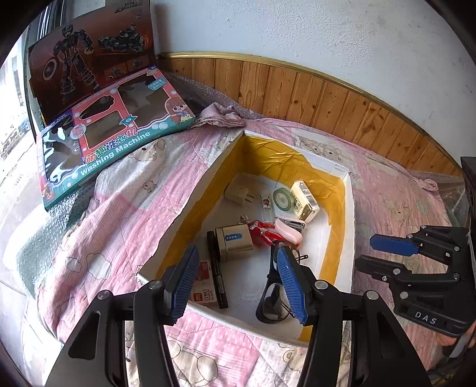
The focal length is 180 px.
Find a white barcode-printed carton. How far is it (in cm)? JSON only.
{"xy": [305, 202], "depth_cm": 33.2}
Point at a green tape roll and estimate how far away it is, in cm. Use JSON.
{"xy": [282, 199], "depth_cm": 38.7}
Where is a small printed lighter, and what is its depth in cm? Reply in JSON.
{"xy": [266, 202], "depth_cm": 37.4}
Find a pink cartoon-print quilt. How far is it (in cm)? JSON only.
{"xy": [134, 202], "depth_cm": 34.5}
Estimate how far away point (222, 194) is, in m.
0.370
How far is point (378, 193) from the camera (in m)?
0.450
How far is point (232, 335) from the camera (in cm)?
22.2
